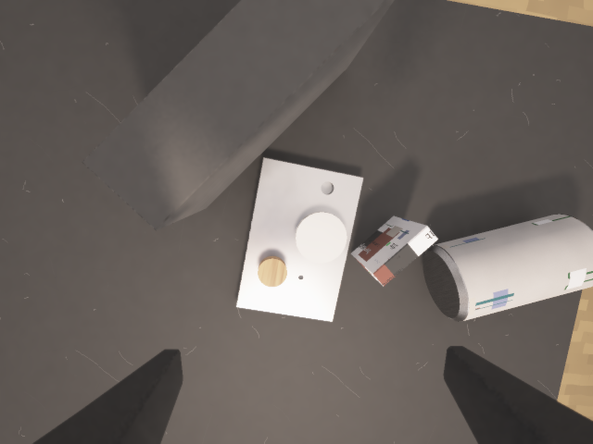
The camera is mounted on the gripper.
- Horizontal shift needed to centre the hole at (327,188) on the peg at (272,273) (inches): 3.4
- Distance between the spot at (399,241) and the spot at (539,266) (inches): 4.3
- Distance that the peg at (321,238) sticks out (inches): 0.3
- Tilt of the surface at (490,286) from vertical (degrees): 85
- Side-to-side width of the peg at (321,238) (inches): 1.7
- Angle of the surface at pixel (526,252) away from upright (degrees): 54
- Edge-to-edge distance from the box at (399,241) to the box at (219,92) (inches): 4.8
